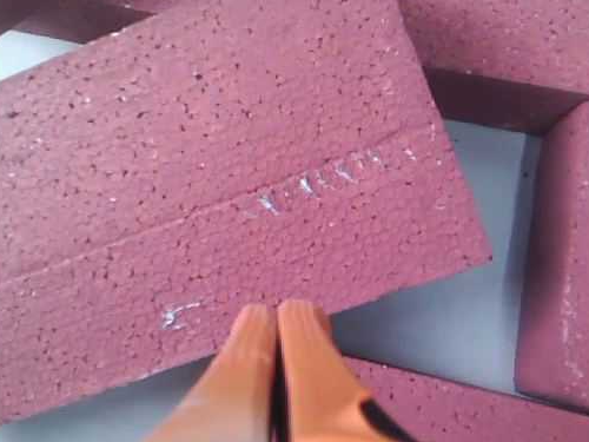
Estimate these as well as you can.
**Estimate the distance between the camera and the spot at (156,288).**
19.9 cm

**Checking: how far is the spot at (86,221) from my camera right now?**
20.2 cm

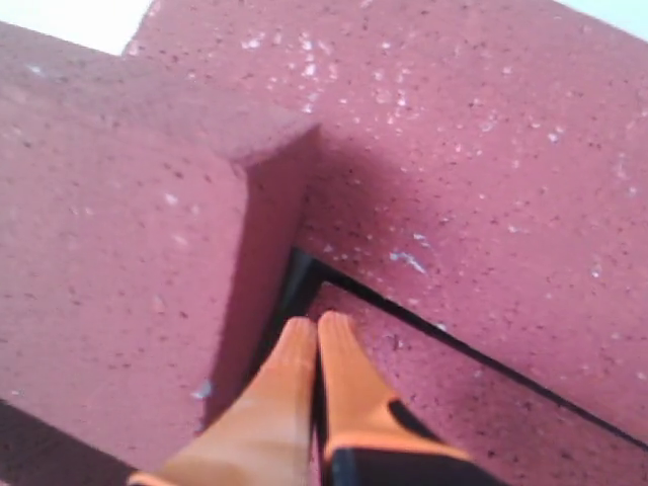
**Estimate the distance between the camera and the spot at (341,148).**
17.3 cm

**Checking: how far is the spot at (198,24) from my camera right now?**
18.3 cm

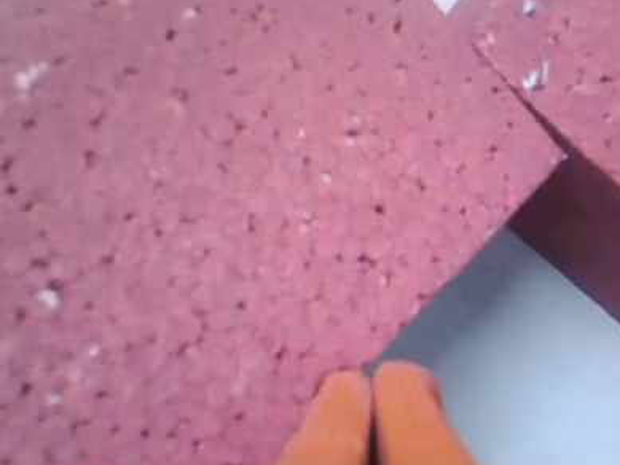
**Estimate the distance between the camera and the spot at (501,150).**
13.1 cm

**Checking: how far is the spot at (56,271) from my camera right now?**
11.4 cm

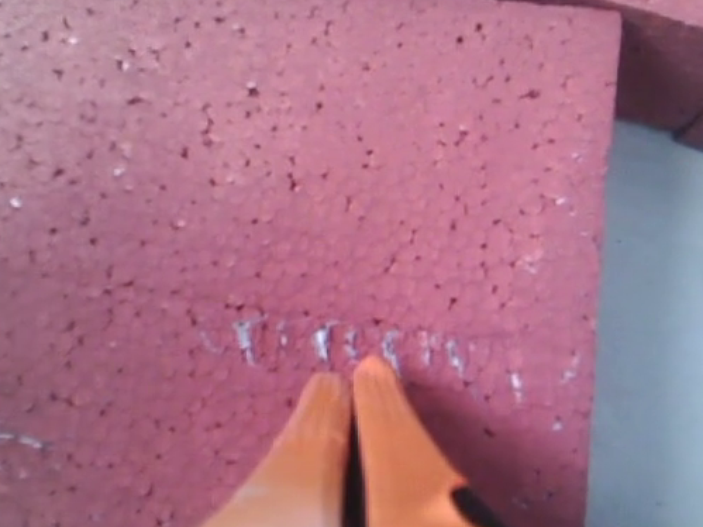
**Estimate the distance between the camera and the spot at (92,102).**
13.7 cm

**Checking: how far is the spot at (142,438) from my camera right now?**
12.6 cm

